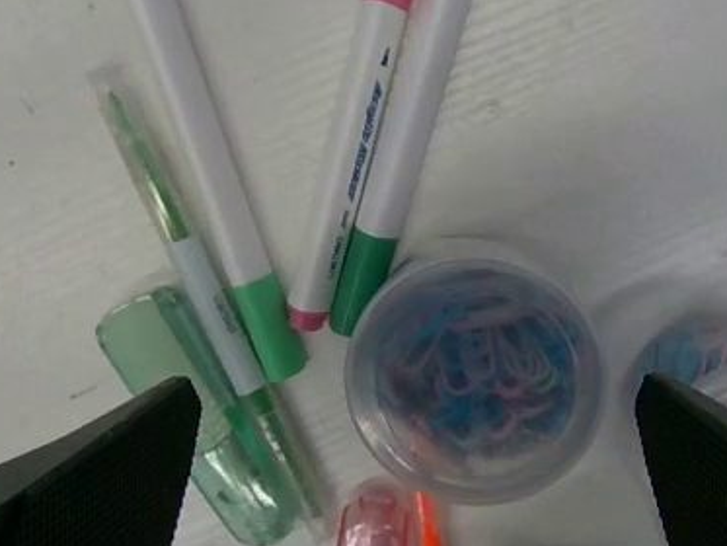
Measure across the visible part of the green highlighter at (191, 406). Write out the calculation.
Physical size ~ 8.5 cm
Edge pixels: (131, 301), (270, 544)
Size in pixels = sqrt((270 - 131)**2 + (544 - 301)**2) = 280 px
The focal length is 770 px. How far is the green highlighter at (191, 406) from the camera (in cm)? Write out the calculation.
Distance = focal length * physical size / size in pixels = 770 * 8.5 / 280 = 23.4 cm
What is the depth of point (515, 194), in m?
0.216
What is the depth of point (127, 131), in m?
0.219
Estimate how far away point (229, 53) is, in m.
0.214
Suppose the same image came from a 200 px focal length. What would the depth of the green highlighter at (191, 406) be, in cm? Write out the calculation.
Distance = focal length * physical size / size in pixels = 200 * 8.5 / 280 = 6.1 cm
